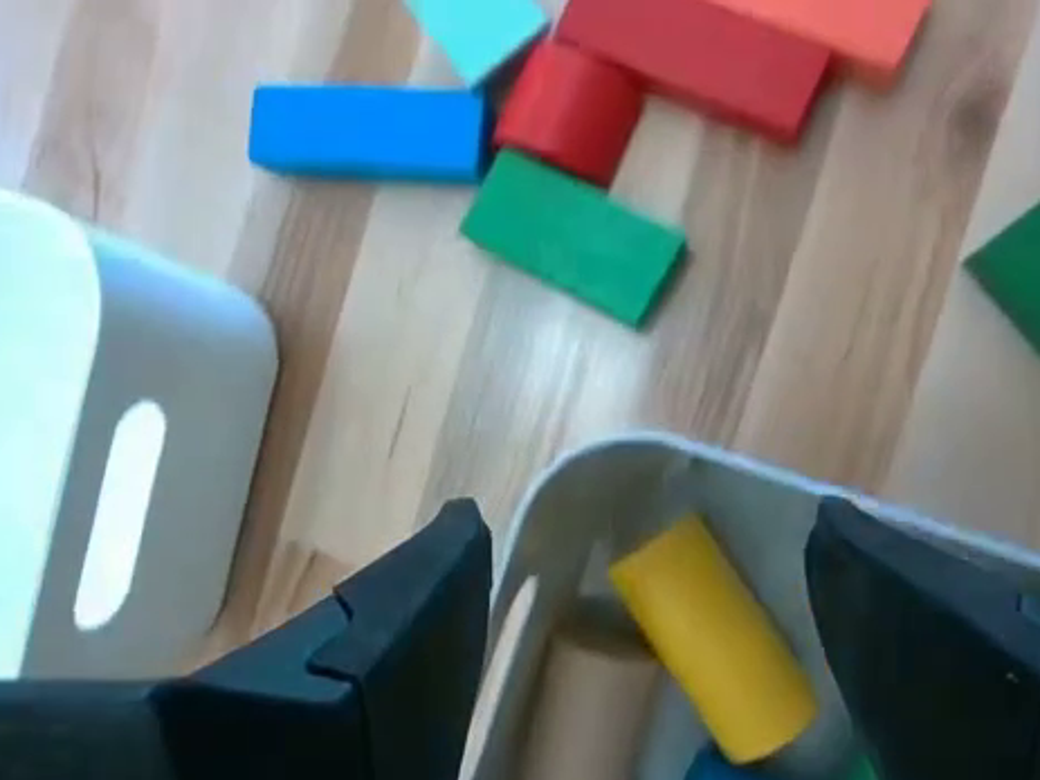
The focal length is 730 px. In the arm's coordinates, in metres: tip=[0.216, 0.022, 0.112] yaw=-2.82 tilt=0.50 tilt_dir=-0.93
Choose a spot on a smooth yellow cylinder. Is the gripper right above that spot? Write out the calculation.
Smooth yellow cylinder: pixel (704, 621)
Going straight down, the gripper lands at: (674, 523)
Gap right in the image ~ 0.007 m
Gap up in the image ~ -0.024 m
Image right, in the arm's axes = (cos(yaw), sin(yaw)) = (cos(-2.82), sin(-2.82)) = (-0.949, -0.316)
Image up, in the arm's axes = (-sin(yaw), cos(yaw)) = (0.316, -0.949)
Move = gap right * image right + gap up * image up = 0.007 * (-0.949, -0.316) + (-0.024) * (0.316, -0.949) = (-0.014, 0.021) m
Target = tip + move = (0.216, 0.022) + (-0.014, 0.021) = (0.202, 0.043) m
Distance to move = sqrt((-0.014)**2 + 0.021**2) = 0.025 m
Lined up (within 0.02 m)? 0.025 >= 0.02, so no
